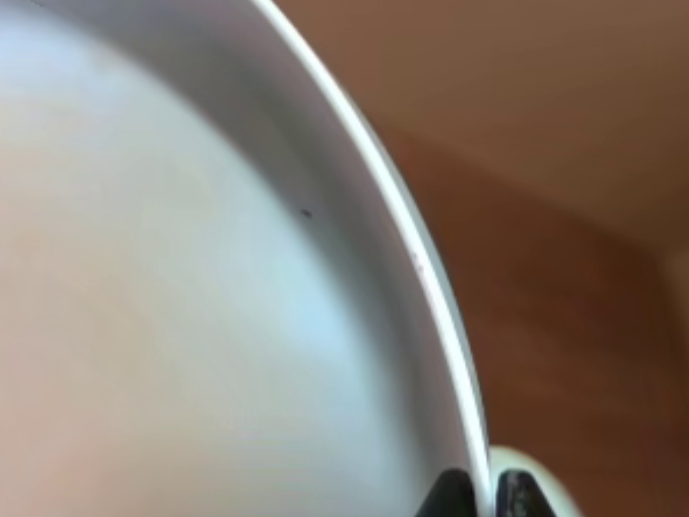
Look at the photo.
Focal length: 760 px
[INFO] more remote of the raised plate at x=98, y=280 and point x=618, y=287: point x=618, y=287
[INFO] more remote of point x=117, y=513 and point x=501, y=343: point x=501, y=343
[INFO] more remote of point x=59, y=280 and point x=529, y=301: point x=529, y=301
